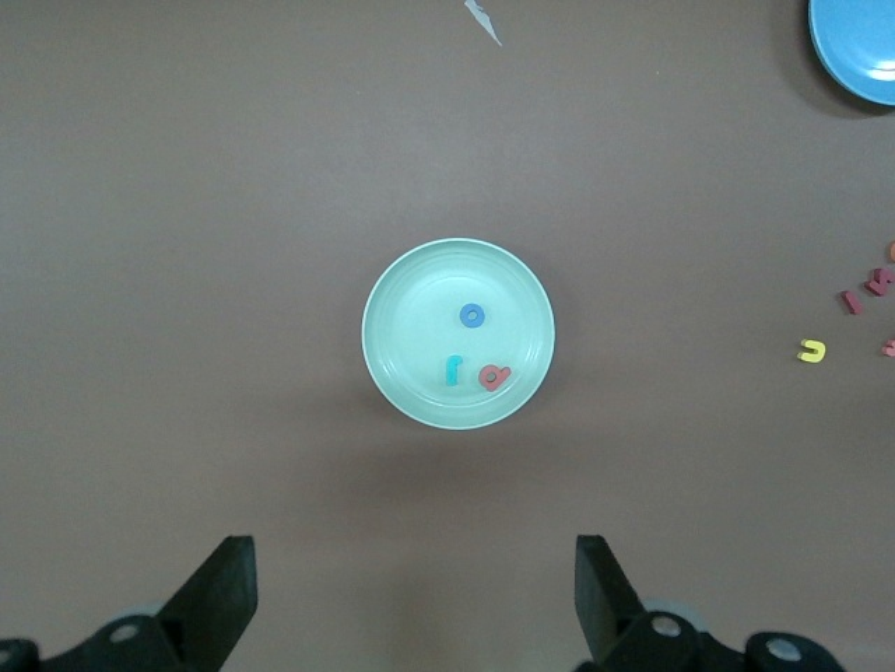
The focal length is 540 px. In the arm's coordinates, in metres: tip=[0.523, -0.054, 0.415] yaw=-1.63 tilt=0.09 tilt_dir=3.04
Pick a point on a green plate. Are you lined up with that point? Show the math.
Green plate: pixel (457, 335)
Spot straight below the gripper: (443, 329)
Offset right in the image ≈ 0.014 m
Offset up in the image ≈ -0.006 m
Image right, in the arm's axes = (cos(yaw), sin(yaw)) = (cos(-1.63), sin(-1.63)) = (-0.059, -0.998)
Image up, in the arm's axes = (-sin(yaw), cos(yaw)) = (0.998, -0.059)
Move = offset right * image right + offset up * image up = 0.014 * (-0.059, -0.998) + (-0.006) * (0.998, -0.059) = (-0.007, -0.014) m
New position = tip + move = (0.523, -0.054) + (-0.007, -0.014) = (0.516, -0.068) m
Distance to move = sqrt((-0.007)^2 + (-0.014)^2) = 0.016 m
Lined up (within 0.02 m)? 0.016 < 0.02, so yes
